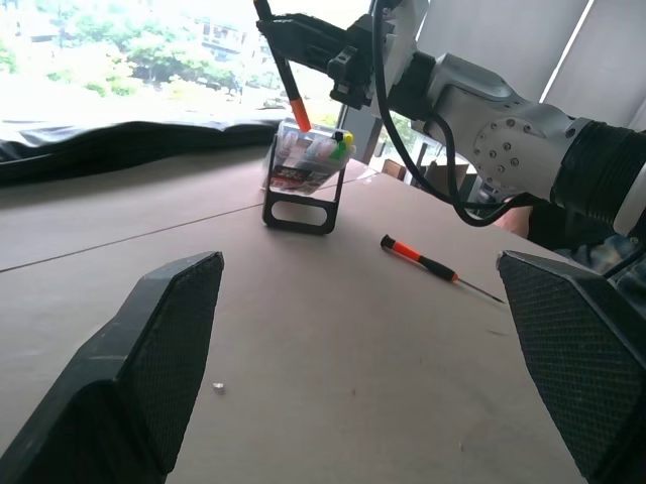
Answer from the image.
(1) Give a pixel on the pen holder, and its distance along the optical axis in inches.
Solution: (309, 166), 15.6 in
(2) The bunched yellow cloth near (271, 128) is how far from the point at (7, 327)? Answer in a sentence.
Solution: I don't see the bunched yellow cloth anywhere in the frame.
